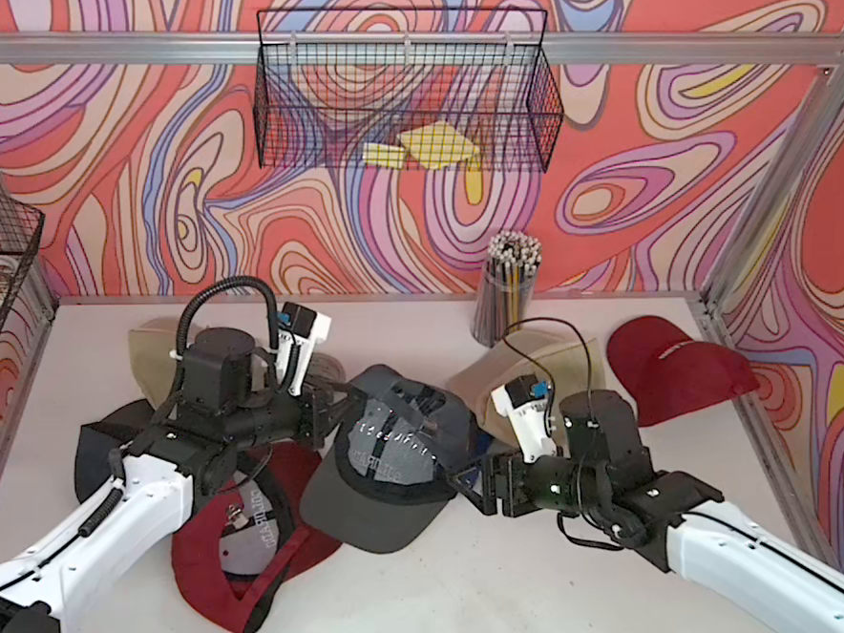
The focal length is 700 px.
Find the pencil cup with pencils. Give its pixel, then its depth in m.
(508, 278), 1.046 m
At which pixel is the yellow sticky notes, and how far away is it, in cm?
(433, 143), 92.3 cm
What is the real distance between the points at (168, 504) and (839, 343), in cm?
91.5
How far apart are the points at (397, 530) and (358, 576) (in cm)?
7.8
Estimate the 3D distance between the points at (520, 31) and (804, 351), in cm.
62.0
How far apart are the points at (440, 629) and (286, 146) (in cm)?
71.5
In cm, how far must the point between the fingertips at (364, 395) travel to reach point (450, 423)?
11.0
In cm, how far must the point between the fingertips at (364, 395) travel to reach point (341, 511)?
17.7
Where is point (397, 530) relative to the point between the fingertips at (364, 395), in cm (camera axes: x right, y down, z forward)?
4.6, 18.1, 11.3
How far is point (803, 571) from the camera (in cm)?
51.2
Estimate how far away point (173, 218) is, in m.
1.149
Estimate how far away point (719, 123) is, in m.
1.020
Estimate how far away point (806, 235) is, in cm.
104.4
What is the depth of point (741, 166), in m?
1.074
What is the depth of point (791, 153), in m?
1.027
